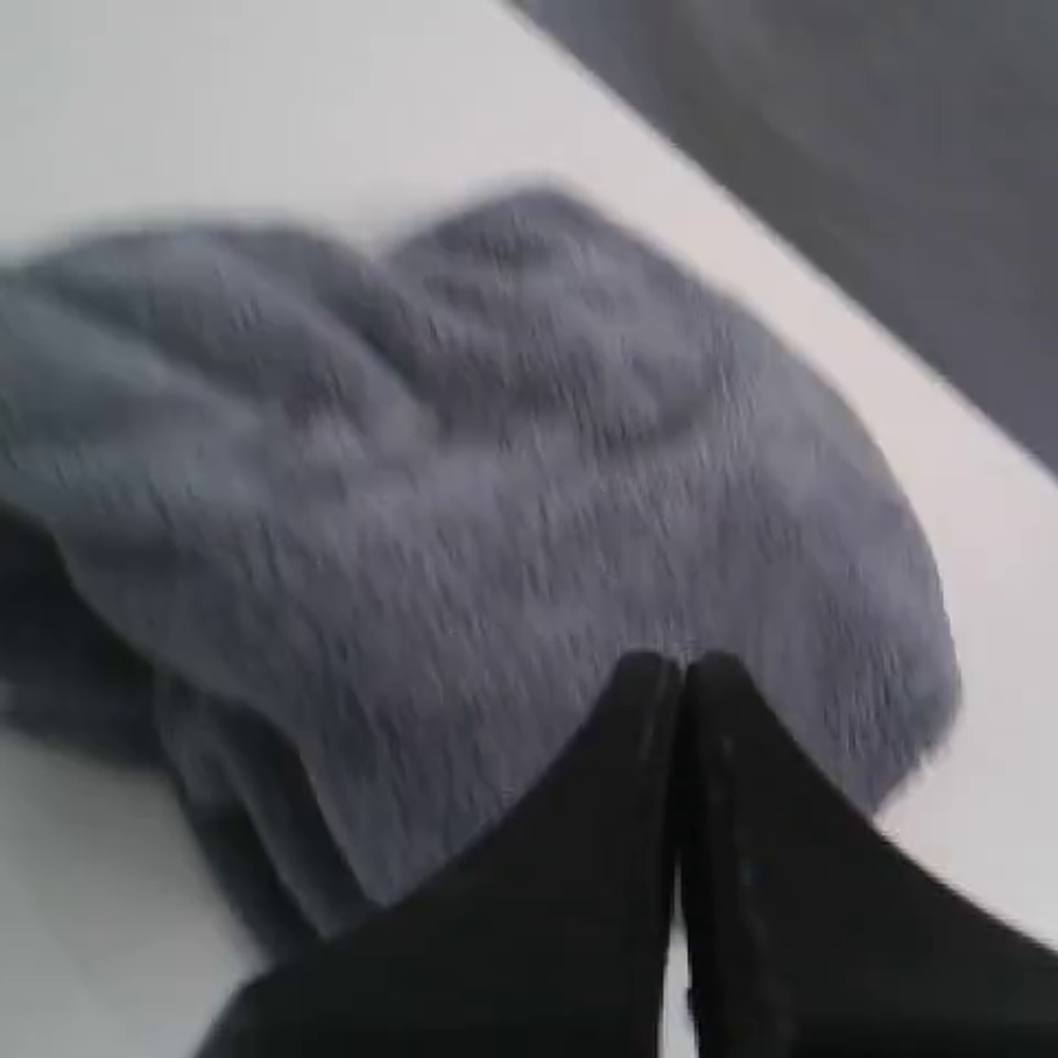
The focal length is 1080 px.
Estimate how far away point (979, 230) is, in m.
0.93
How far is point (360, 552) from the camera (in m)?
0.18
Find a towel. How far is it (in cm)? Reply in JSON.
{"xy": [378, 501], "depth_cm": 19.3}
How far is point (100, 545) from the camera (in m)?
0.20
